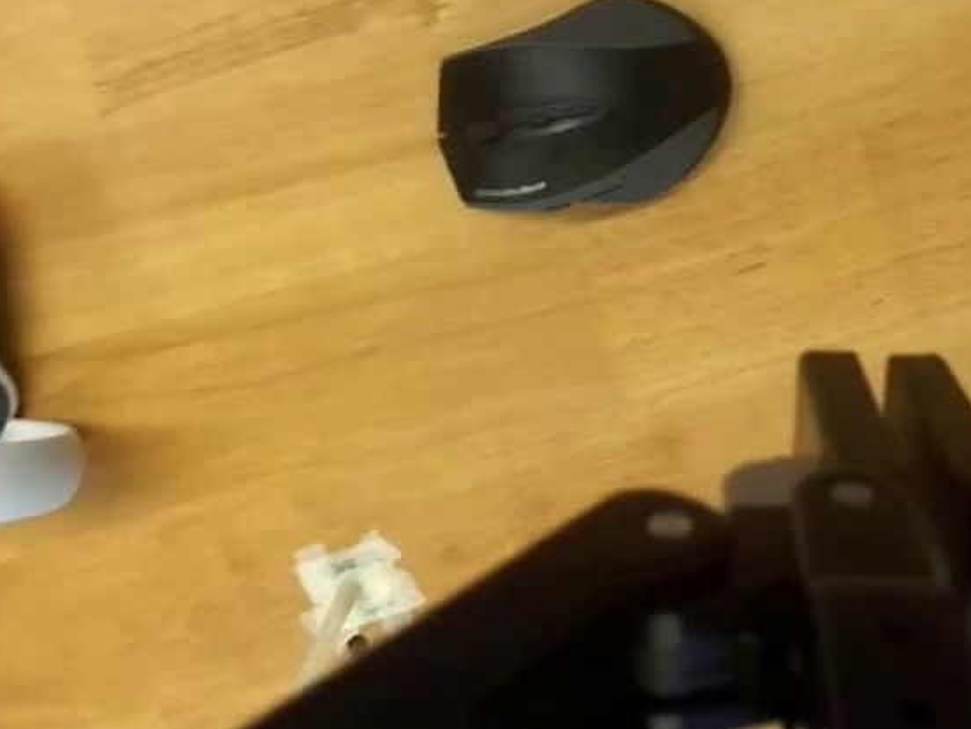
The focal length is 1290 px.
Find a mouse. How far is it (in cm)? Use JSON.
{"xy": [590, 103], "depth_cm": 43.1}
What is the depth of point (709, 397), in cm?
48.1
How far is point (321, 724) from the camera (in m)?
0.094
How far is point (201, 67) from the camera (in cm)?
47.1
